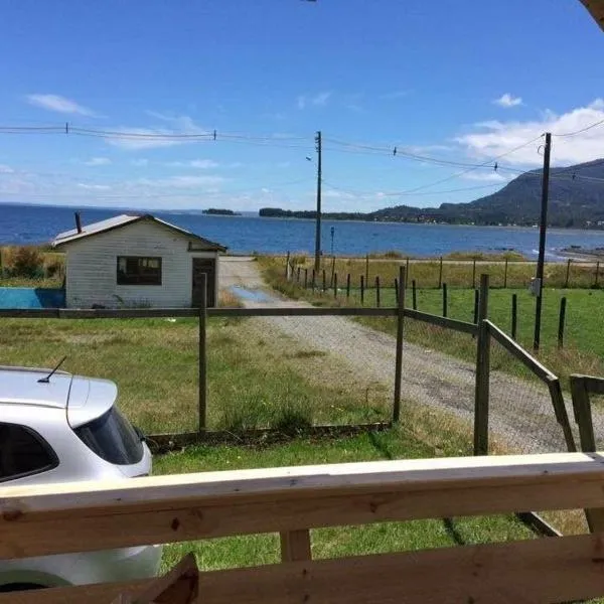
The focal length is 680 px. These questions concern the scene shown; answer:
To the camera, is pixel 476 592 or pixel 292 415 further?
pixel 292 415

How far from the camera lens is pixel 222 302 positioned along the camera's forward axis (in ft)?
92.5

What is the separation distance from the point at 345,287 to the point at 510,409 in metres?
25.4

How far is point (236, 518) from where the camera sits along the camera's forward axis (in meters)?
1.87

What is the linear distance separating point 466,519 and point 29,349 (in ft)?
36.2

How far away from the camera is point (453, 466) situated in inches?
81.6

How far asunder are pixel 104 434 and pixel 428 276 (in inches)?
1711

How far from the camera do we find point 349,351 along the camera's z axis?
1549 cm

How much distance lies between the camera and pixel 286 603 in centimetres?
187

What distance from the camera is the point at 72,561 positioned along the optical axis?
317 centimetres

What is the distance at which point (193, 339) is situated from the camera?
53.5ft

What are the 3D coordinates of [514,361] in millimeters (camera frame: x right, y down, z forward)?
(4376, 1231, 13969)

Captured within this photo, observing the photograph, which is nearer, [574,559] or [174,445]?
[574,559]

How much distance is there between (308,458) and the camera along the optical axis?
23.0 ft

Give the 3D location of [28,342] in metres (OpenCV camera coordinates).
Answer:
(-6.13, 0.91, 15.23)

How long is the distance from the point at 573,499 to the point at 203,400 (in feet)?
19.4

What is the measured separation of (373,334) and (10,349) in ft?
30.5

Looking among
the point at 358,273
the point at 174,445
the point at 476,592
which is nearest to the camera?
the point at 476,592

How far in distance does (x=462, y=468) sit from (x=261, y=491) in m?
0.63

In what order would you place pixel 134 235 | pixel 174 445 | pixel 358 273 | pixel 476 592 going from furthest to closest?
pixel 358 273
pixel 134 235
pixel 174 445
pixel 476 592

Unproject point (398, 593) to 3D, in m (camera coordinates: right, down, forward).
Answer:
(0.28, 0.84, 1.96)

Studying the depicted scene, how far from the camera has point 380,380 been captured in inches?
478

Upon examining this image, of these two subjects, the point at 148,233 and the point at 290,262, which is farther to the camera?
the point at 290,262
